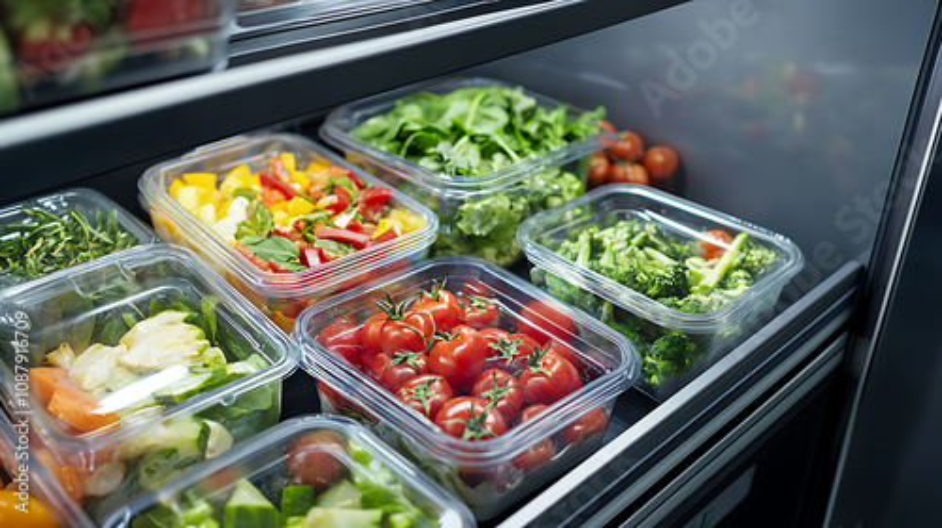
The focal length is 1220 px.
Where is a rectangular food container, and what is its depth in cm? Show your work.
Pixel: (502, 453)
Edge pixels: (294, 336), (607, 415)
Apparent size = √((607 − 294)² + (415 − 336)²) = 323 px
True size ≈ 15.8 cm
Distance = focal length × true size / apparent size = 1220 × 15.8 / 323 = 59.7 cm
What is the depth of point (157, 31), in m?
0.414
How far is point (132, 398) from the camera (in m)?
0.562
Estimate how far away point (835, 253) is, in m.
0.773
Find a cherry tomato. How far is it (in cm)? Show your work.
Pixel: (470, 419)
Edge pixels: (439, 413), (505, 427)
Apparent size = √((505 − 439)² + (427 − 413)²) = 67 px
True size ≈ 3.2 cm
Distance = focal length × true size / apparent size = 1220 × 3.2 / 67 = 58.3 cm
